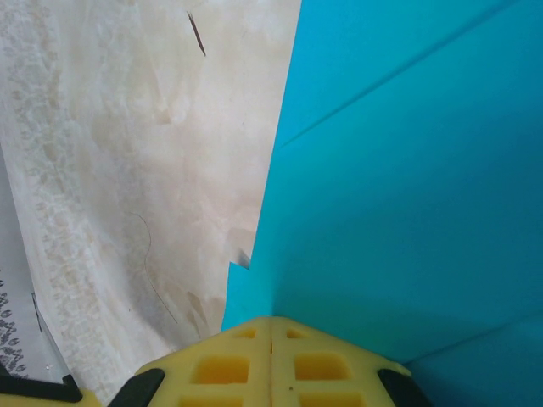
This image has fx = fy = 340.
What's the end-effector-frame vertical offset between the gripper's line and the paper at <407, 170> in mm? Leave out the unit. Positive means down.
-53
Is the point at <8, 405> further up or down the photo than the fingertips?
down
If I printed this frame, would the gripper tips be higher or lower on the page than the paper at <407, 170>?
lower
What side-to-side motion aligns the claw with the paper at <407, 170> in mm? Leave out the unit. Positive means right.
+23
